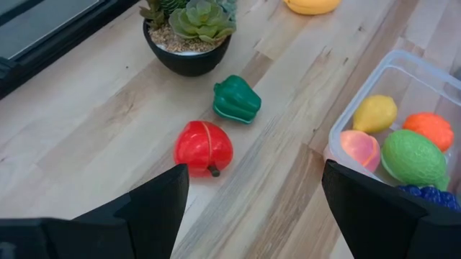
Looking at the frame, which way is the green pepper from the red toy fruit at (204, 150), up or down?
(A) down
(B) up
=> B
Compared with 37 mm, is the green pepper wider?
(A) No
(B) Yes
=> B
